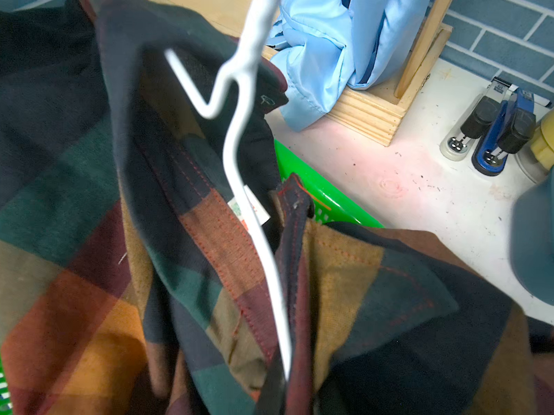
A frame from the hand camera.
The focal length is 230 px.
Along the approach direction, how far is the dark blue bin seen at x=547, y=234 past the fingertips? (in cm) ~13.9 centimeters
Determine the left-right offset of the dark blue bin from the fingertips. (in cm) Right: 25.0 centimeters
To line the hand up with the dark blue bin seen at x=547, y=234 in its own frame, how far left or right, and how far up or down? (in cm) Right: 25.0 centimeters, then down: 3.1 centimeters
